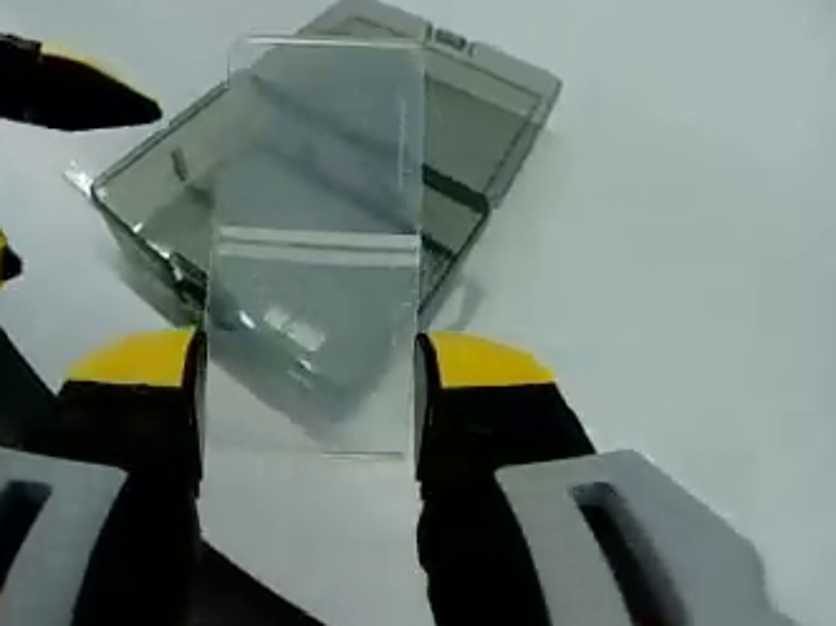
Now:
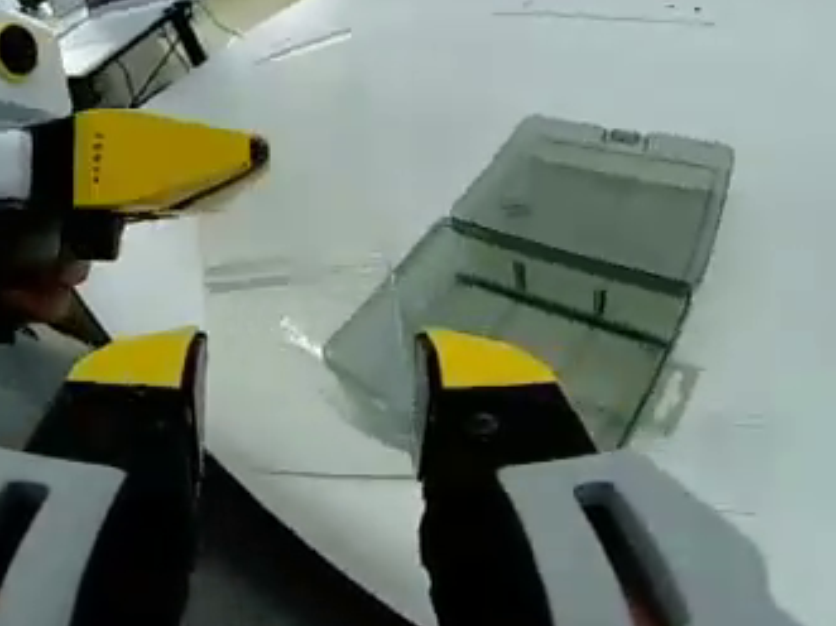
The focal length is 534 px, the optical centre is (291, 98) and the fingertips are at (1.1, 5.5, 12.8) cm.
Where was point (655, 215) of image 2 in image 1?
[464, 124]
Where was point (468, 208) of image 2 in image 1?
[270, 69]
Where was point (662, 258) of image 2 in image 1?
[464, 167]
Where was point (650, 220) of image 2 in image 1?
[458, 127]
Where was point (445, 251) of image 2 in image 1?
[241, 110]
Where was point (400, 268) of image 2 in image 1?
[189, 117]
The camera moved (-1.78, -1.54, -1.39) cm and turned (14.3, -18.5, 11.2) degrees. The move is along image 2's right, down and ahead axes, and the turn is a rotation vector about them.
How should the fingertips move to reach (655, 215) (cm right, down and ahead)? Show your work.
Match in image 1: (464, 124)
Lens distortion: too large to triangulate
Depth by eye: about 27.9 cm
Right of the camera: about 23.3 cm
Down from the camera: about 7.5 cm
Offset = (right, down, depth) - fingertips = (23.3, 7.5, 27.9) - (1.1, 5.5, 12.8) = (22.2, 2.0, 15.1) cm
If I closed now, would that point be between the fingertips? no
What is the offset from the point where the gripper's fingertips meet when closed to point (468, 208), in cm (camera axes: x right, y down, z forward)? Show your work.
Match in image 1: (270, 69)
Lens distortion: too large to triangulate
Depth by eye: about 32.5 cm
Right of the camera: about 11.3 cm
Down from the camera: about 7.0 cm
Offset = (right, down, depth) - fingertips = (11.3, 7.0, 32.5) - (1.1, 5.5, 12.8) = (10.2, 1.5, 19.7) cm
If I closed now, would that point be between the fingertips? no
